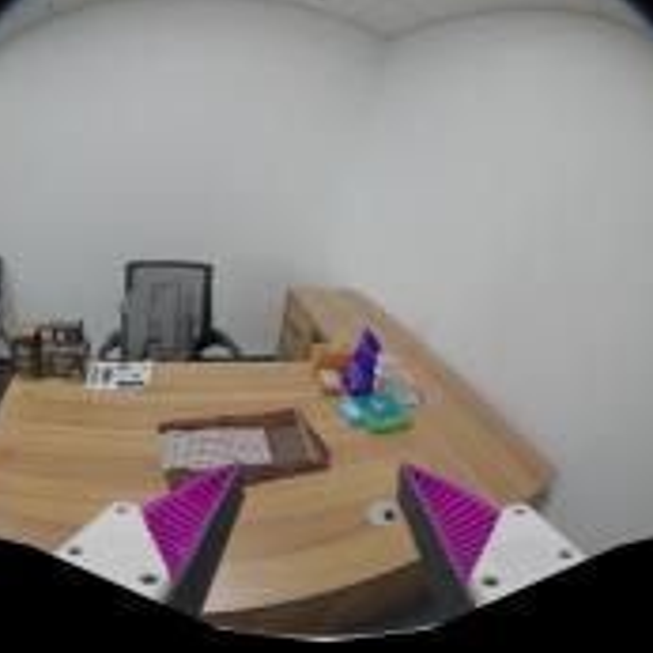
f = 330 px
Work out how far the black office chair at (205,303) is from the camera's viewpoint. (in metres)
approx. 1.42 m

how far away is the wooden desk at (130,488) from the camera in this shot
(in metres)
approx. 0.49 m

How far do you reckon the wooden desk at (130,488) is from point (209,100)? (in metres)
approx. 1.89 m

Point (209,100) is how far from the camera? (in metres)
approx. 1.46 m

Which one is closer to the lens, point (288,186) or point (220,111), in this image?
point (220,111)

Need depth of point (458,330) from the camera. (in metres)
approx. 1.36 m

am i right that point (77,496) is further from camera than point (500,390)
no

